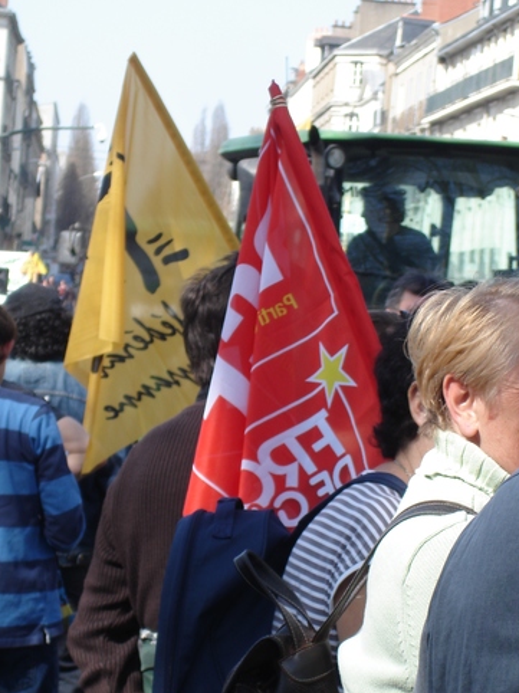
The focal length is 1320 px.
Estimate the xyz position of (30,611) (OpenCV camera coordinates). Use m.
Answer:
(-0.70, 0.81, 4.00)

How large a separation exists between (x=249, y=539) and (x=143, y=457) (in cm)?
67

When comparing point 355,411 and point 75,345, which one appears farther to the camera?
point 75,345

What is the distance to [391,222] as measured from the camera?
722 centimetres

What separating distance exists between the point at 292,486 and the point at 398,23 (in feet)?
251

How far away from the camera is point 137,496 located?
123 inches

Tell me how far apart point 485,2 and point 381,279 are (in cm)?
5503

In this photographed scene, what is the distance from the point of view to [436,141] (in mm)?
7268

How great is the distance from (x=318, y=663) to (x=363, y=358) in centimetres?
114

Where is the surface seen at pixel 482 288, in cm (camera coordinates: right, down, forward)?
(36, -9, 213)

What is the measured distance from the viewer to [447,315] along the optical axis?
2.12 metres

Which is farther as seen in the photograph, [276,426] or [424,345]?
[276,426]

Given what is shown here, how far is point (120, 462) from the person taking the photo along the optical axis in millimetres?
5297

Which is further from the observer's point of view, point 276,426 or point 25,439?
point 25,439

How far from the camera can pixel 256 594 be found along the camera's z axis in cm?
257

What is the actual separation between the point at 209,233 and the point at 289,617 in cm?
277

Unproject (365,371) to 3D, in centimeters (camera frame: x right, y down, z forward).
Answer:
(26, 6, 322)

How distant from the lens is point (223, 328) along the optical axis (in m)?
3.19

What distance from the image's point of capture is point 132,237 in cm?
478

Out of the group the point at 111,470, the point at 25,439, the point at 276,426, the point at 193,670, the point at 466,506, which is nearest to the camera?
the point at 466,506

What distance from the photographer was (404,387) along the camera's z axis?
279 cm

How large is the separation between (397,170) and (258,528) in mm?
4932

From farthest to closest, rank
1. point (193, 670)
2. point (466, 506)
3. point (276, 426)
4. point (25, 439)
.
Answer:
point (25, 439) → point (276, 426) → point (193, 670) → point (466, 506)
